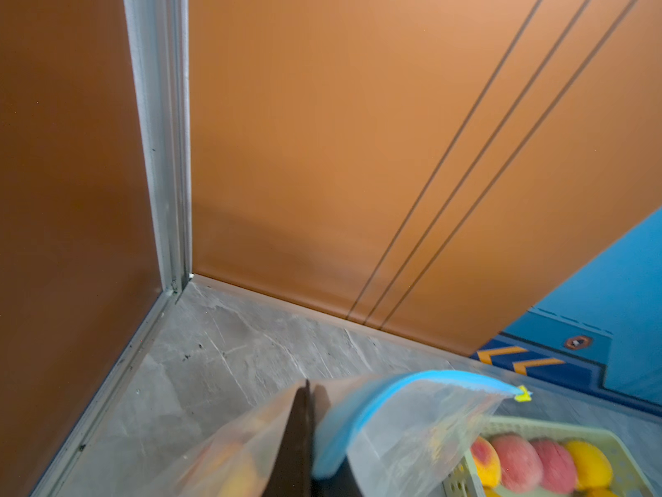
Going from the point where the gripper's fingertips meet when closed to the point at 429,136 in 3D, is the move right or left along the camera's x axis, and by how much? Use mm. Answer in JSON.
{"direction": "right", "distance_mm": 122}

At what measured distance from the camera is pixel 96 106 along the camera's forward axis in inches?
9.37

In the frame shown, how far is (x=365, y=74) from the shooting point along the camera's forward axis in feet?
0.985

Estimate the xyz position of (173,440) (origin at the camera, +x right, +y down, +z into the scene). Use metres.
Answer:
(-0.198, 0.224, 0.339)

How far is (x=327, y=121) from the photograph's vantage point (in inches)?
13.13

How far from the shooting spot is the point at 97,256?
0.986 ft

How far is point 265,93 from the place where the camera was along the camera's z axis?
318 millimetres

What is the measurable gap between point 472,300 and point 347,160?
13.05 inches

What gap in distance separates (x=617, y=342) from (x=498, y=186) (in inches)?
16.65

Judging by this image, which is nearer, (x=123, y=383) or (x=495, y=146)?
(x=495, y=146)

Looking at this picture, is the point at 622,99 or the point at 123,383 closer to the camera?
the point at 622,99

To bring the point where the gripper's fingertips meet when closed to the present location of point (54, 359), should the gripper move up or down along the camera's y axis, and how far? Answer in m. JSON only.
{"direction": "down", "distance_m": 0.061}

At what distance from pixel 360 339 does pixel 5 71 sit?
523 mm

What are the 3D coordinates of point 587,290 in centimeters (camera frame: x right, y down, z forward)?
(40.7, 6.1, 47.1)

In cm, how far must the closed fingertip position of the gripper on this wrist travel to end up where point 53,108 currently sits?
27.7

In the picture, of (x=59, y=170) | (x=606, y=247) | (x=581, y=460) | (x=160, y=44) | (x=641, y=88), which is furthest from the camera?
(x=581, y=460)

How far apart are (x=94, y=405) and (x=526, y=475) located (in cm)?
58.7

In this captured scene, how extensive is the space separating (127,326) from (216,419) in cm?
19.0

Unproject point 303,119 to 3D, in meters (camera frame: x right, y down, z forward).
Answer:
(-0.034, -0.147, 0.334)

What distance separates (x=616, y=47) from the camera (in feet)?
0.902

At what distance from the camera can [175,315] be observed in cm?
44.3

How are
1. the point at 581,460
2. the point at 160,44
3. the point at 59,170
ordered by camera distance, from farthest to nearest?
the point at 581,460
the point at 160,44
the point at 59,170

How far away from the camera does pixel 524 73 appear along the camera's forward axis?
29.2 cm

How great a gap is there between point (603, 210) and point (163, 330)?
0.634 metres

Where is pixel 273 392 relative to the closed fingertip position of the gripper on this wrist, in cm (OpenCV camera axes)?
(-8.1, 15.3, 32.2)

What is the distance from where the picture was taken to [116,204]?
0.307 meters

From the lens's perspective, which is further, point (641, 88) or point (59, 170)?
point (641, 88)
